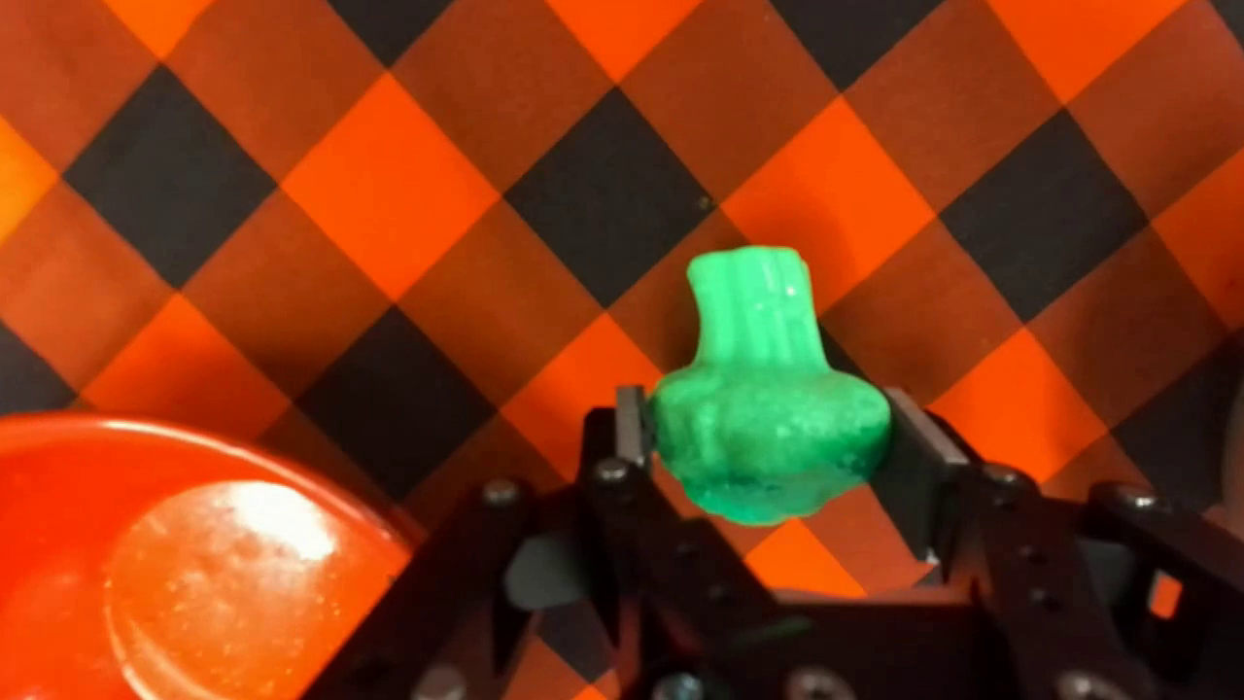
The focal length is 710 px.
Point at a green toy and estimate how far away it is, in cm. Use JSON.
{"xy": [771, 421], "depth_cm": 14.3}
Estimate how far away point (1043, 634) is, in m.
0.081
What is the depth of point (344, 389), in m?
0.204
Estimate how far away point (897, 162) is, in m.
0.187
